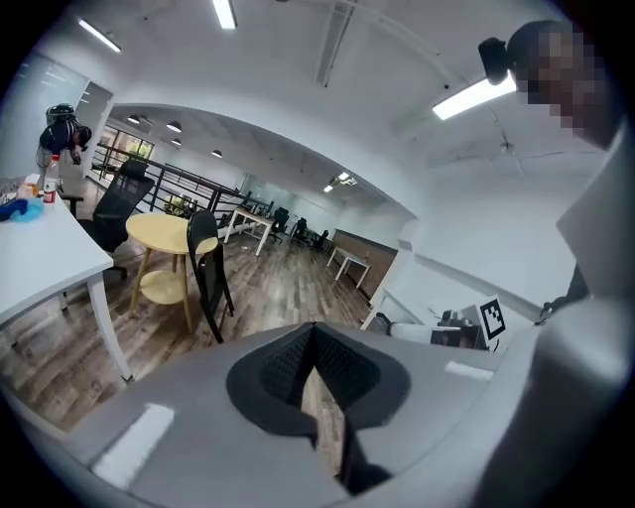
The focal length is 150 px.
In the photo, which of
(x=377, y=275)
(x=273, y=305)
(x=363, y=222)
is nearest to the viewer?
(x=273, y=305)

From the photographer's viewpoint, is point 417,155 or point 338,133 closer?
point 338,133

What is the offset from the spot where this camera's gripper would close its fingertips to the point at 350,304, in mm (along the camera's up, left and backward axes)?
(-1026, -732, -2734)

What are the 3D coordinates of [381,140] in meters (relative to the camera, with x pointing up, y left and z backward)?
(1.968, -1.210, -2.178)

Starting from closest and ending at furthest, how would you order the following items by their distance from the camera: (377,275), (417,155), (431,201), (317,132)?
1. (317,132)
2. (417,155)
3. (431,201)
4. (377,275)

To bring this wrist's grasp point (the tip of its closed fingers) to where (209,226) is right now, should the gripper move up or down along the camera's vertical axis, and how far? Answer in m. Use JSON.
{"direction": "up", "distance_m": 0.209}

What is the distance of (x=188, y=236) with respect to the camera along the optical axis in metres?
0.589

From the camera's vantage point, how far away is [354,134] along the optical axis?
2106mm

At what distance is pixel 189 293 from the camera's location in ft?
3.887

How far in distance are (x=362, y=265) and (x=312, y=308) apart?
8.663ft

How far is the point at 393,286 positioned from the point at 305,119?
341.9 cm

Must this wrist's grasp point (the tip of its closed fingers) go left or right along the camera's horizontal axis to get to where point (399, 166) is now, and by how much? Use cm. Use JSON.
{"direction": "right", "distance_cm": 156.9}

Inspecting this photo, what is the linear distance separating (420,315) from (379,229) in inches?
121.51

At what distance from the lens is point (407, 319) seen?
226.1 cm

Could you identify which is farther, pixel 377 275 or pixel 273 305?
pixel 377 275

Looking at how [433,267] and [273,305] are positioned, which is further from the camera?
[433,267]

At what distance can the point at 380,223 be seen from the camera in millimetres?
4194

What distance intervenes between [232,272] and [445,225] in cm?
354.2

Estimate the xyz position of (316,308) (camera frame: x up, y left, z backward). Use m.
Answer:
(-0.868, -0.034, -2.152)

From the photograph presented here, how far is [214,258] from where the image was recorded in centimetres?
92.6

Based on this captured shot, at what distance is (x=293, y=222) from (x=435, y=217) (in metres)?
4.952

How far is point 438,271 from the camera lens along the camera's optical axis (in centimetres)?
207.7

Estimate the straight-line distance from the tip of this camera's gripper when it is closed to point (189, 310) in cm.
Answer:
120.7

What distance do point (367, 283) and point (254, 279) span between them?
9.478 feet

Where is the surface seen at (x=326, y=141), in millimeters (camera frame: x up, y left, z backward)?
(1738, -210, -2065)

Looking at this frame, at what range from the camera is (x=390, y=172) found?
231.6cm

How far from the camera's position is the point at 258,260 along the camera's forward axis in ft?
9.210
